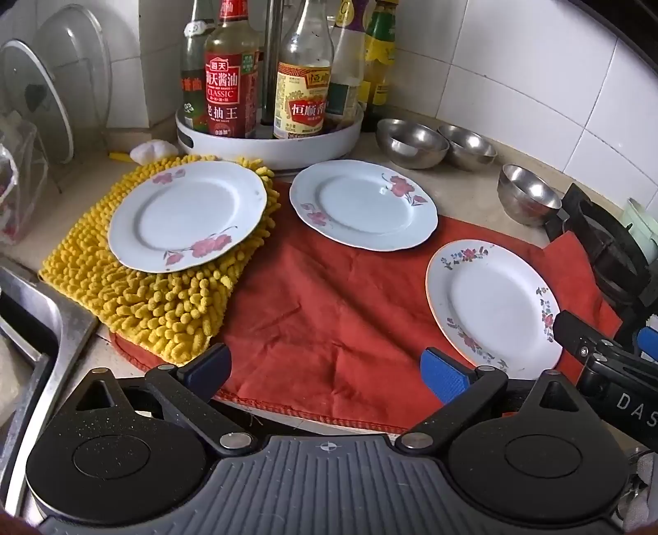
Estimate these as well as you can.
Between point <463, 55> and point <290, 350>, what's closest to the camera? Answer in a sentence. That's point <290, 350>.
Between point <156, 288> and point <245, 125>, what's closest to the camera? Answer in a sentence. That's point <156, 288>.
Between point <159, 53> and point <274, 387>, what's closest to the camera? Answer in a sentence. That's point <274, 387>.
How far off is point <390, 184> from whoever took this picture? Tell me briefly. Close to 15.4 inches.
